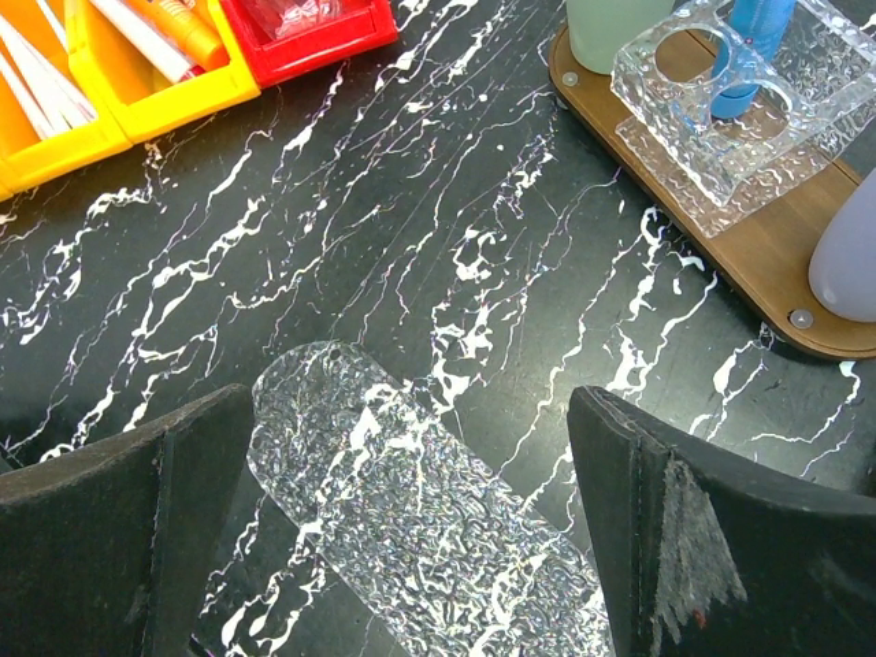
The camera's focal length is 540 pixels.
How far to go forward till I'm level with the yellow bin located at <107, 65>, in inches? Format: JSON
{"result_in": 14.3}
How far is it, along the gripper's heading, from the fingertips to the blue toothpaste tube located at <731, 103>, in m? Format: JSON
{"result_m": 0.237}
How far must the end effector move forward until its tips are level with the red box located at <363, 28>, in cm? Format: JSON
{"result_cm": 37.0}
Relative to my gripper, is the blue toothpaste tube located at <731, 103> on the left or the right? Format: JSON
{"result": "right"}
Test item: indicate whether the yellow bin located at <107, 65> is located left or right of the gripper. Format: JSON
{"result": "left"}
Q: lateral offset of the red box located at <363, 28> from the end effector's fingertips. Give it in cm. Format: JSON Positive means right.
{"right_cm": -4.5}
